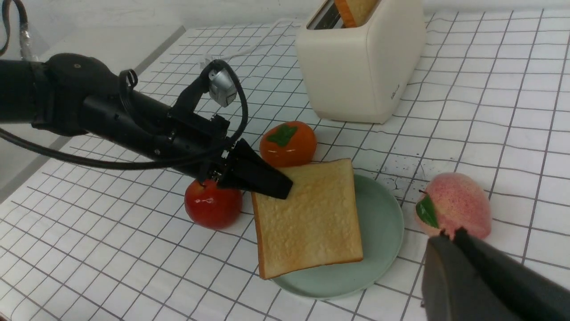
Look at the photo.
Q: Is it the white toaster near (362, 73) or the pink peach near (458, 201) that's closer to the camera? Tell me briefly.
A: The pink peach is closer.
